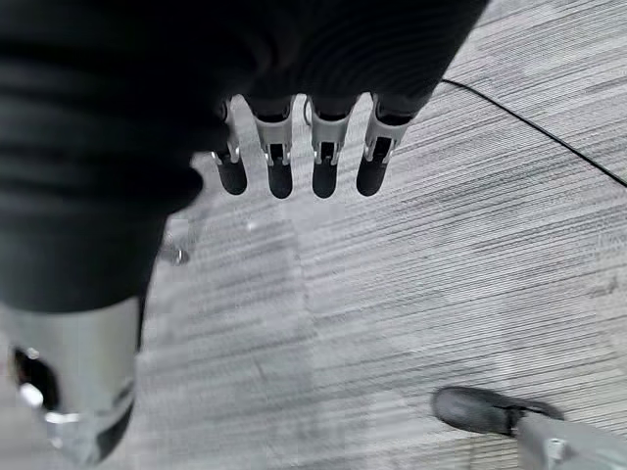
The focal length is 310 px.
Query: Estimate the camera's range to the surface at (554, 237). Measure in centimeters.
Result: 53.3
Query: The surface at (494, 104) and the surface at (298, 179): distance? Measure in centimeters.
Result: 40.8
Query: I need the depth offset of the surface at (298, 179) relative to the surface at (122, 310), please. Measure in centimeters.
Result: 61.8
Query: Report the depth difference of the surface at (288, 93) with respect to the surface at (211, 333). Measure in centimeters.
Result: -59.4
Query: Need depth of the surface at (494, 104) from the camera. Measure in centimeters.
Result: 59.9
